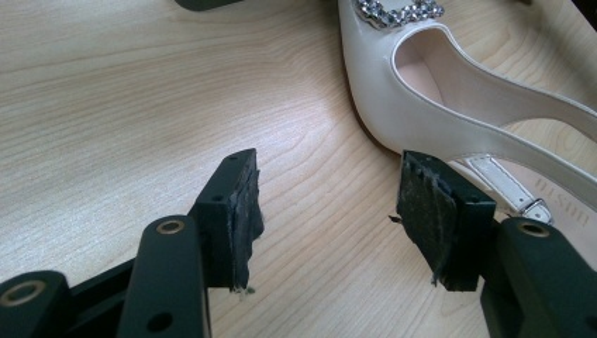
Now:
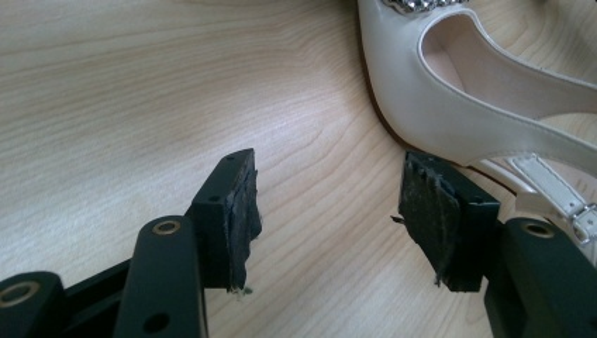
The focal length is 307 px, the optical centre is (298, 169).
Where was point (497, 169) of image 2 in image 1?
[463, 169]
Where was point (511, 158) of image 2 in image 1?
[469, 159]
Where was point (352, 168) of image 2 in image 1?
[333, 170]
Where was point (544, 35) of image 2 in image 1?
[526, 46]
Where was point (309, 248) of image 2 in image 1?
[290, 242]
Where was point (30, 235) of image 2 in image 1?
[39, 227]
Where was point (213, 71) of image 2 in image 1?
[204, 82]
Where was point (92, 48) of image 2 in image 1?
[96, 63]
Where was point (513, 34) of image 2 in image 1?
[494, 45]
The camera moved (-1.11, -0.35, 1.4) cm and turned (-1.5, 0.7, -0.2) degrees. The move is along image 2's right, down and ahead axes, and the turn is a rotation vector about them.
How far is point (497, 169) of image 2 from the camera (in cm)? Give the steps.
Match in image 1: (463, 169)
Lens distortion: small
Corrected for the turn = (463, 169) rotated by (1.5, -0.7, 0.2) degrees = (458, 162)
Shift in x = 458 - 497 = -39 px
Pixels from centre = 458 - 298 = 160 px
Depth = (focal length * move right - pixels from centre * move ahead) / shift = (307 * (-1.11) - 160 * 1.4) / (-39) = (-340.77 - 224) / (-39) = -564.77 / (-39) = 14.5 cm
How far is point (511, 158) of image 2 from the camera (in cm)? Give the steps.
Match in image 1: (469, 159)
Lens distortion: small
Corrected for the turn = (469, 159) rotated by (1.5, -0.7, 0.2) degrees = (464, 152)
Shift in x = 464 - 511 = -47 px
Pixels from centre = 464 - 298 = 166 px
Depth = (focal length * move right - pixels from centre * move ahead) / shift = (307 * (-1.11) - 166 * 1.4) / (-47) = (-340.77 - 232.4) / (-47) = -573.17 / (-47) = 12.2 cm
